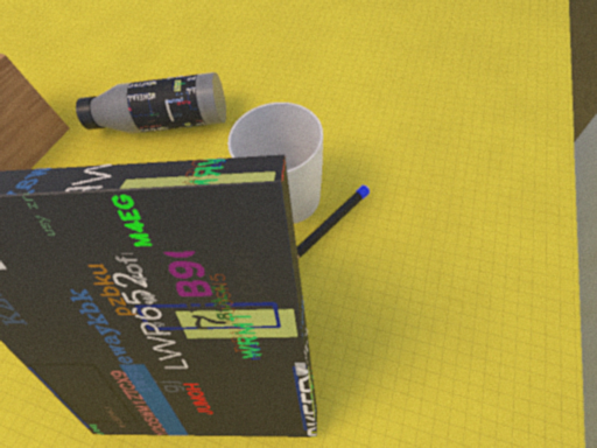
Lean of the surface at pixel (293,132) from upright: 4 deg
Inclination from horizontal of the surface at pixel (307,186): 85 deg
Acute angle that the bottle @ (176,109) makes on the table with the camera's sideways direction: 3 deg
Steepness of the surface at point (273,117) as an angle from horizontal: 87 deg
